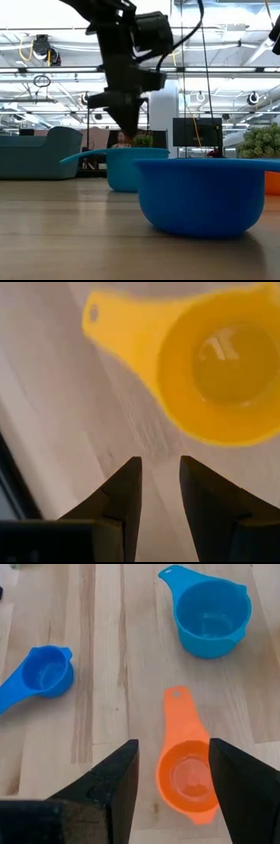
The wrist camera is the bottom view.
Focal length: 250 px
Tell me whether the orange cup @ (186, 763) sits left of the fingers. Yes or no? no
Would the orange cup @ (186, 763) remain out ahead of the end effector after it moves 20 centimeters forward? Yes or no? no
